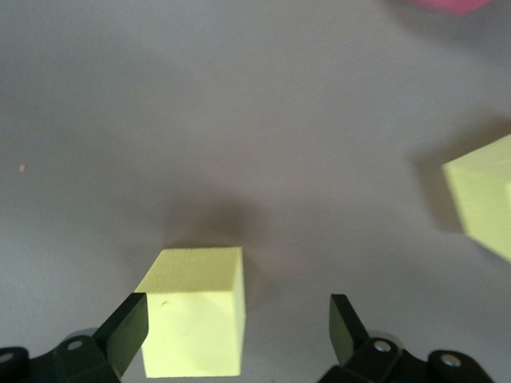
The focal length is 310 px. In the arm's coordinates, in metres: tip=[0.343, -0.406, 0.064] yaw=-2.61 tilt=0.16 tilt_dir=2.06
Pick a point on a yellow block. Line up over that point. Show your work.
Yellow block: pixel (192, 286)
Going straight down, the gripper lands at: (242, 278)
Error right in the picture ≈ -0.027 m
Error up in the picture ≈ 0.005 m (measured parallel to the ground, though from here the point appears below the landing spot)
Picture right, in the arm's axes = (cos(yaw), sin(yaw)) = (cos(-2.61), sin(-2.61)) = (-0.862, -0.507)
Picture up, in the arm's axes = (-sin(yaw), cos(yaw)) = (0.507, -0.862)
Move = error right × picture right + error up × picture up = -0.027 × (-0.862, -0.507) + 0.005 × (0.507, -0.862) = (0.026, 0.009) m
Target = tip + move = (0.343, -0.406) + (0.026, 0.009) = (0.369, -0.397) m
Length of the move = √(0.026² + 0.009²) = 0.028 m
Lined up already (within 0.02 m)? 0.028 ≥ 0.02, so no
